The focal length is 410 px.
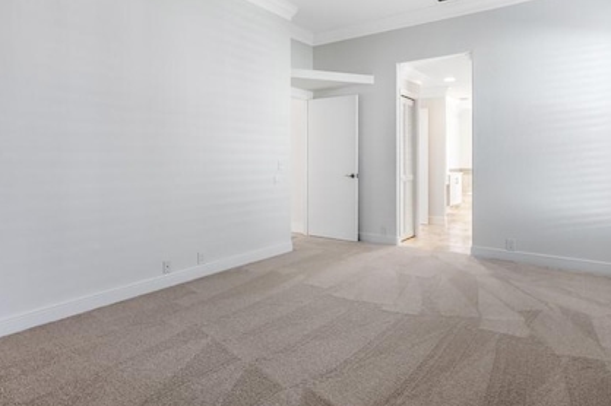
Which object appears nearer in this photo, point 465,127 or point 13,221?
point 13,221

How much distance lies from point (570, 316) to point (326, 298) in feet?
6.03

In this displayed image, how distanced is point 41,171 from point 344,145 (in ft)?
12.8

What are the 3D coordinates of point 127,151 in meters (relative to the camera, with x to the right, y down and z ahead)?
(-1.48, -0.44, 3.43)

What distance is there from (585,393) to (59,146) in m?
3.55

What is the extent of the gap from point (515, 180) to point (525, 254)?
0.84m

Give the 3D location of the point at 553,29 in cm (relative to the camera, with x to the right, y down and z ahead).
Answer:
(266, -186, 423)

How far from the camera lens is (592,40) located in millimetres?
4019

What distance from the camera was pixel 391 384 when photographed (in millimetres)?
2158

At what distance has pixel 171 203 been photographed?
382cm

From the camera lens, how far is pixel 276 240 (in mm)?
5089

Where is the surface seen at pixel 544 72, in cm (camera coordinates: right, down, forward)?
(259, -142, 431)

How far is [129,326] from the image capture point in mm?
2959

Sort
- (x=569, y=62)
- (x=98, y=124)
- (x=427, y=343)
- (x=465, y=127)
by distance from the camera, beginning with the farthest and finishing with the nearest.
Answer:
1. (x=465, y=127)
2. (x=569, y=62)
3. (x=98, y=124)
4. (x=427, y=343)

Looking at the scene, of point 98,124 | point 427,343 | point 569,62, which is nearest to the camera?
point 427,343

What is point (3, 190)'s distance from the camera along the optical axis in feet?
8.92

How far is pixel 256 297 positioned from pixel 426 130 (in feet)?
18.1

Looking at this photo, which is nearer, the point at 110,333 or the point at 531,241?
the point at 110,333

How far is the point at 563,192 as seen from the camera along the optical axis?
4.32 m

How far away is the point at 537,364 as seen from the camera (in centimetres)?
234

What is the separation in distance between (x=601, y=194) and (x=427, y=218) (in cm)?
386

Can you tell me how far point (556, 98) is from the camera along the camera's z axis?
168 inches

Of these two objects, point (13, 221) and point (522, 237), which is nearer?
point (13, 221)
